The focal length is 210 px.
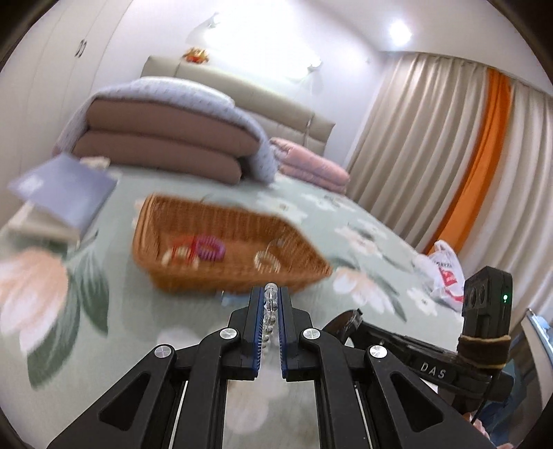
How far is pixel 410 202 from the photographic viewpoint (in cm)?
162.1

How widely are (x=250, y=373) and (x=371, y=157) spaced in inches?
94.60

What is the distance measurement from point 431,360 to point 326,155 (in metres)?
2.455

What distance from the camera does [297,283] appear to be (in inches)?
12.02

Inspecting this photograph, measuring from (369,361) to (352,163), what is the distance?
2.637 m

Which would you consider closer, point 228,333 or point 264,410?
point 228,333

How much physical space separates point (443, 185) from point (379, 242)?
118.6 cm

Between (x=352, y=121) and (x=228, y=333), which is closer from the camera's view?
(x=228, y=333)

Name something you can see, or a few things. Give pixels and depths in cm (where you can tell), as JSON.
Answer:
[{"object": "grey cover", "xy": [166, 138], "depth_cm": 57.6}, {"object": "clear bead bracelet", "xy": [269, 311]}, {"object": "wicker basket", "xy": [221, 248], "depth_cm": 32.8}, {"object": "blue booklet", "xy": [66, 190]}, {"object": "plastic bag", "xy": [442, 273], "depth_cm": 67.2}, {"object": "pink blanket", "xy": [311, 169], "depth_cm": 146.6}]

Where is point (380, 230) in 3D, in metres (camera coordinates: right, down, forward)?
(0.625, -0.033, 1.122)

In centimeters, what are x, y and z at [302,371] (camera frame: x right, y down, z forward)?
(1.1, 5.0, 6.6)

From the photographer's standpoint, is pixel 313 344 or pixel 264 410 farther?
pixel 264 410

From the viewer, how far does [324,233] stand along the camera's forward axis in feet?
2.202

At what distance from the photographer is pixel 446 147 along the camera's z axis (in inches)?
51.73

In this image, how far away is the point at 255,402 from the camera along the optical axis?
16.7cm

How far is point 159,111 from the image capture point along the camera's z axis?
51.3cm

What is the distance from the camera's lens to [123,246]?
0.274m

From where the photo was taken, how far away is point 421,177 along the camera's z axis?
1552 millimetres
